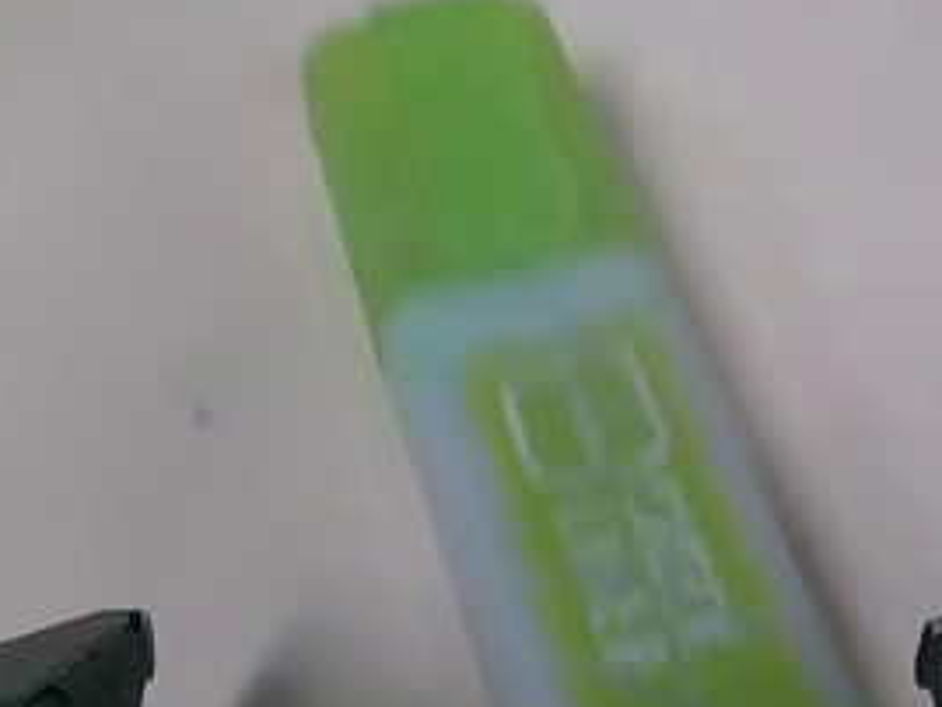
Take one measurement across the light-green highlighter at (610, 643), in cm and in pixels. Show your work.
Real size ≈ 2.6 cm
Opposite edges: (487, 685), (806, 578)
Size in pixels = √((806 - 487)² + (685 - 578)²) = 336 px
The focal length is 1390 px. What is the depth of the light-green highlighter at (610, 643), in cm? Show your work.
Distance = focal length · real size / size in pixels = 1390 · 2.6 / 336 = 10.8 cm
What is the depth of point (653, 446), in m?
0.111
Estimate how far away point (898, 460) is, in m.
0.121
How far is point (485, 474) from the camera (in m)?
0.112
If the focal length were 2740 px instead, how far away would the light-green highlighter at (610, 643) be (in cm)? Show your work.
Distance = focal length · real size / size in pixels = 2740 · 2.6 / 336 = 21.2 cm
